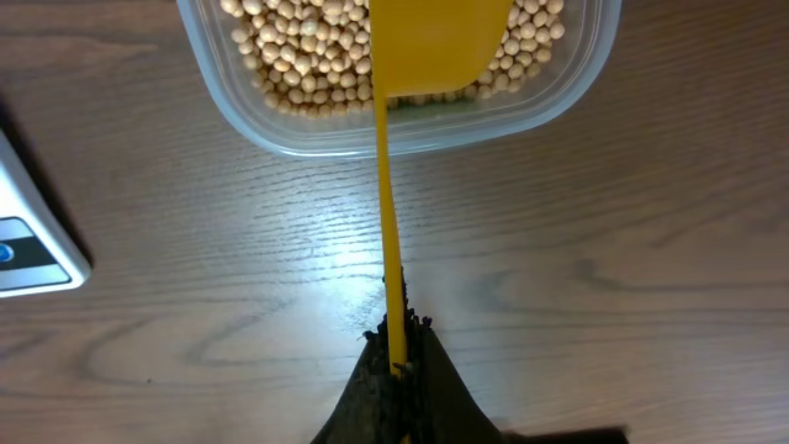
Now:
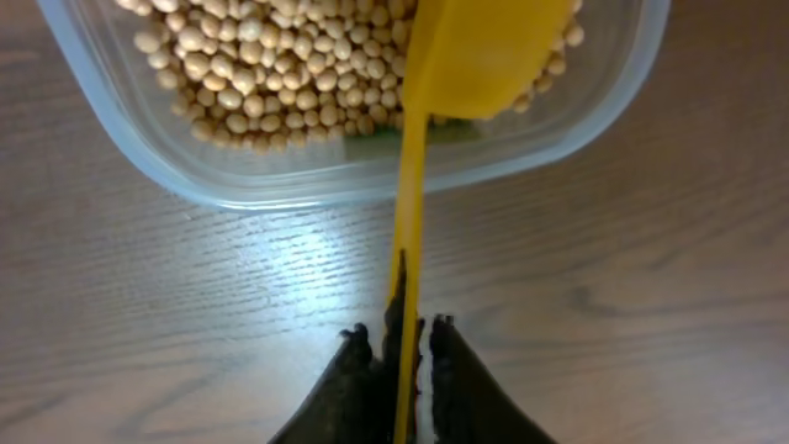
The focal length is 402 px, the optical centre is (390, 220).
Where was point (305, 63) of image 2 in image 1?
[347, 52]
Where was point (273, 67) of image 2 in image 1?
[324, 54]
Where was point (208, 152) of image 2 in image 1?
[276, 117]
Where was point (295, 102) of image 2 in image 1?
[339, 82]
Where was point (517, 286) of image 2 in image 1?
[525, 254]
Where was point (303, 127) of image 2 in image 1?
[344, 101]
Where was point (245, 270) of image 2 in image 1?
[294, 224]
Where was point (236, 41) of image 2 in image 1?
[298, 35]
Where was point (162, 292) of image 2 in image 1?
[228, 238]
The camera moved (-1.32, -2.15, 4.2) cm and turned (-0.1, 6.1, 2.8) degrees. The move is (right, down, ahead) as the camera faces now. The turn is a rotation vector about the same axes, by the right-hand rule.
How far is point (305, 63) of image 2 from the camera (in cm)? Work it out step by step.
In image 1: (347, 52)
Lens distortion: small
With the camera's turn undone = (347, 52) rotated by (0.1, -6.1, -2.8) degrees = (295, 51)
Shift in y = 51 - 63 = -12 px
Pixels from centre = 51 - 220 = -169 px
Depth = (focal length × move down - pixels from centre × move ahead) / shift = (402 × (-2.15) - (-169) × 4.2) / (-12) = (-864.3 - (-709.8)) / (-12) = -154.5 / (-12) = 12.9 cm
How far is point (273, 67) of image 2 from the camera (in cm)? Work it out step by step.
In image 1: (324, 54)
Lens distortion: small
With the camera's turn undone = (324, 54) rotated by (0.1, -6.1, -2.8) degrees = (271, 54)
Shift in y = 54 - 67 = -13 px
Pixels from centre = 54 - 220 = -166 px
Depth = (focal length × move down - pixels from centre × move ahead) / shift = (402 × (-2.15) - (-166) × 4.2) / (-13) = (-864.3 - (-697.2)) / (-13) = -167.1 / (-13) = 12.9 cm
